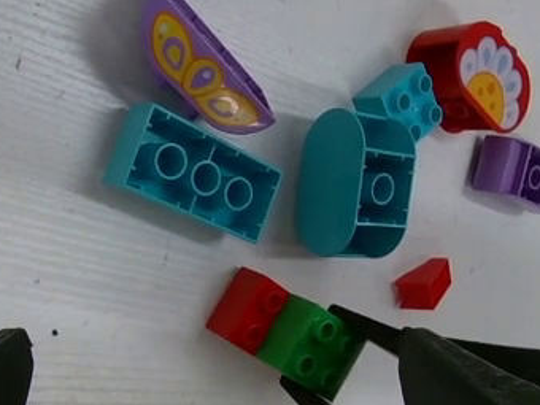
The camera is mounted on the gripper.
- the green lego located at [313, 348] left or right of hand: Right
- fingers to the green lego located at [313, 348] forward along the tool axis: 2.2 inches
